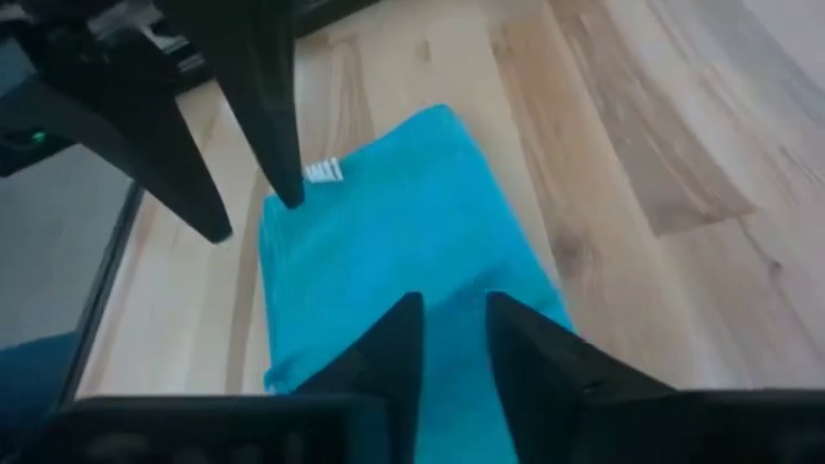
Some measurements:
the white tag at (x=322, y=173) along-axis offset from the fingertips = 18.4cm
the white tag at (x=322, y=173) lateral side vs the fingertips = Left
